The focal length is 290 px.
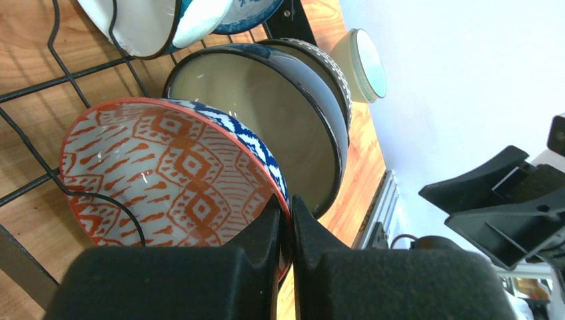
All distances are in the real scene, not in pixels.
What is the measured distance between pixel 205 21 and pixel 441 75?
2.010ft

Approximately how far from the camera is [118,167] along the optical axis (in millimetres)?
160

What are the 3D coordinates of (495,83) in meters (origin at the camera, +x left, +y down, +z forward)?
(-0.425, -0.162, 0.581)

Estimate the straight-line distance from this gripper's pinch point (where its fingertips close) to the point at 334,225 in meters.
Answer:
0.297

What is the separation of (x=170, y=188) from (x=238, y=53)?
0.301 ft

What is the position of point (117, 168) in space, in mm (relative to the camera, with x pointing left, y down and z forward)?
(95, 3, 159)

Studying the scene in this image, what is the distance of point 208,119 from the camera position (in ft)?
0.372

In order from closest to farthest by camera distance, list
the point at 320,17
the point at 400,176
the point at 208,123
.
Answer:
the point at 208,123
the point at 320,17
the point at 400,176

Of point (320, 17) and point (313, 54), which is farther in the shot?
point (320, 17)

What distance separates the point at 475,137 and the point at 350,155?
33.0cm

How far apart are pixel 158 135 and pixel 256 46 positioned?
2.83 inches

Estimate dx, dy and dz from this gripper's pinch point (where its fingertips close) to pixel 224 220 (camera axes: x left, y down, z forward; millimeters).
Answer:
(39, 18, 32)

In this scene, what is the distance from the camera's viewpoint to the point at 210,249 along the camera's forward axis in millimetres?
35

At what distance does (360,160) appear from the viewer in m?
0.565

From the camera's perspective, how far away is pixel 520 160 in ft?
0.993

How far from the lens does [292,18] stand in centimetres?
28.8

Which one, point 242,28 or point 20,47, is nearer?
point 20,47

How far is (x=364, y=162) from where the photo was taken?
1.896 feet

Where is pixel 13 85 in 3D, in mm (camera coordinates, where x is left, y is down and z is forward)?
(141, -40, 147)

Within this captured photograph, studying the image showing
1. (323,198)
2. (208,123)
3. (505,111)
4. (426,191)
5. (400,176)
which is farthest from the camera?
(400,176)

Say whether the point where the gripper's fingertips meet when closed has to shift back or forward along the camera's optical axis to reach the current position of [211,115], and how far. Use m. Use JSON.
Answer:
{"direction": "back", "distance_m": 0.032}

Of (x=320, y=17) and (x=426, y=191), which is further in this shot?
(x=320, y=17)

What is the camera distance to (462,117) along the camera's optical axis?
0.633 metres

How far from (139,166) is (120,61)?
0.067 meters

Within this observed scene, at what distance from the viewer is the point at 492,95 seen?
592mm

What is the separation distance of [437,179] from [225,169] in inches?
26.94

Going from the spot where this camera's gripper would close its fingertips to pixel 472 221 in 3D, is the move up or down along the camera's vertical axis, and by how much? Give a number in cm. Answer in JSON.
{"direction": "down", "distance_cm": 3.4}
